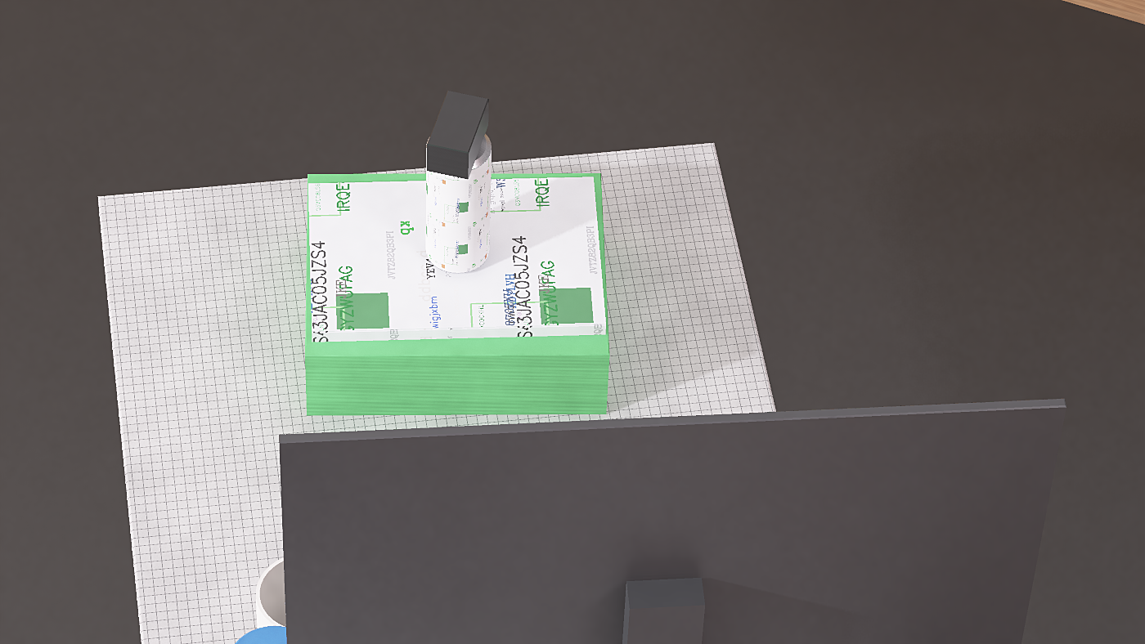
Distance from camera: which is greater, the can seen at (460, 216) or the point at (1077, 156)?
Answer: That's the point at (1077, 156).
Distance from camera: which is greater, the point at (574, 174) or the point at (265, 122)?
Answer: That's the point at (265, 122).
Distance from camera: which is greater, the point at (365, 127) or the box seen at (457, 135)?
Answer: That's the point at (365, 127).
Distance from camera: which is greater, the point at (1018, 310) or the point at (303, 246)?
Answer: That's the point at (1018, 310).
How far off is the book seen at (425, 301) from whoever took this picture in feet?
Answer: Depth: 11.2ft.
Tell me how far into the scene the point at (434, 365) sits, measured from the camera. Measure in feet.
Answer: It's about 11.2ft away.
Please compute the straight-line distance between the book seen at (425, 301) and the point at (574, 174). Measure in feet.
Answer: ~0.7ft
